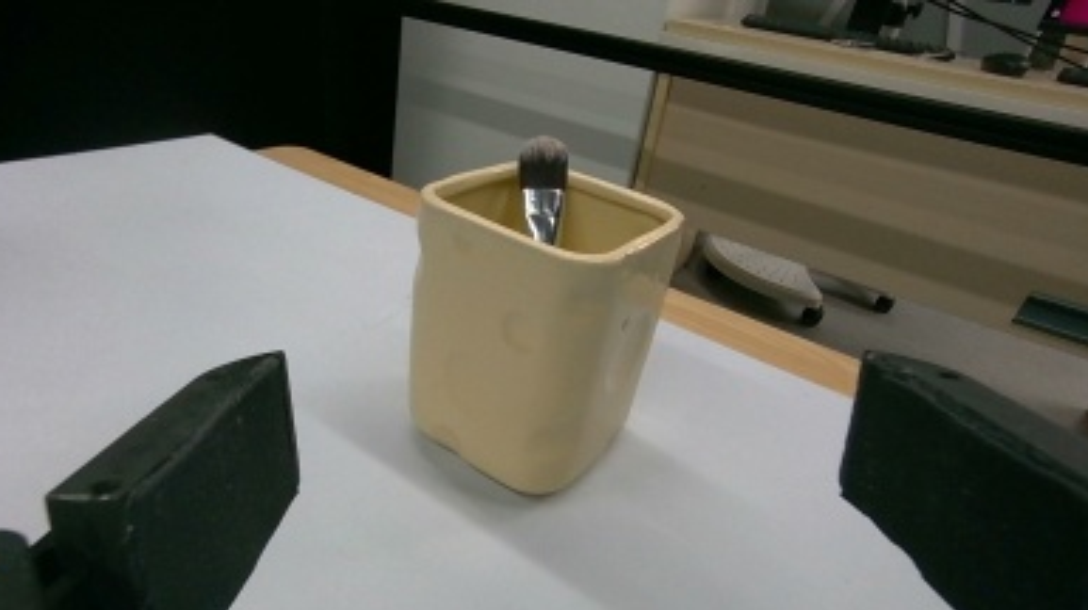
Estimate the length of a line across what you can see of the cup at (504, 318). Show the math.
True span ~ 9.5 cm
Opposite edges: (412, 291), (642, 360)
Span in the image = sqrt((642 - 412)**2 + (360 - 291)**2) = 240 px
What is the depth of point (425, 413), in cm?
25.8
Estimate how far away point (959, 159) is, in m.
1.09
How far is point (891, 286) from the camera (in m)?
1.25
